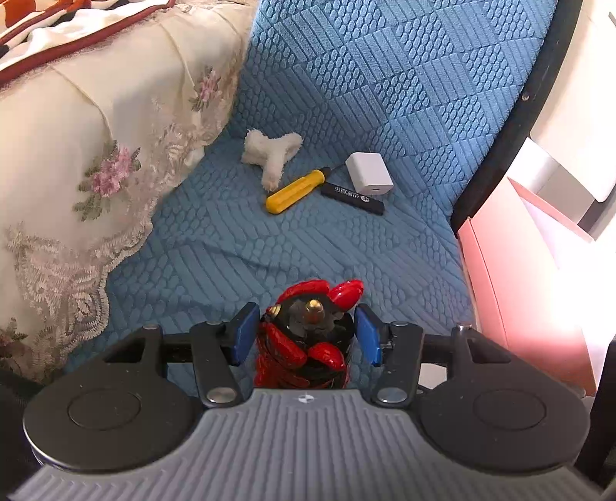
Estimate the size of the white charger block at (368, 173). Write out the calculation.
Real span ≈ 6.0 cm
Edges: (361, 152), (376, 194)
Span in pixels = sqrt((376 - 361)^2 + (194 - 152)^2) = 45 px
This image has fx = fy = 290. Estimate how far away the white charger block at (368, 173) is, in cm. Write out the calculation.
Depth = focal length * real span / span in pixels = 290 * 6.0 / 45 = 38.7 cm
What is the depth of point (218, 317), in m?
0.210
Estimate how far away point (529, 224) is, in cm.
25.1
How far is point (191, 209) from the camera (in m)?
0.275
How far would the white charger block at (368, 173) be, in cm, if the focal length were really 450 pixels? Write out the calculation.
Depth = focal length * real span / span in pixels = 450 * 6.0 / 45 = 60.0 cm
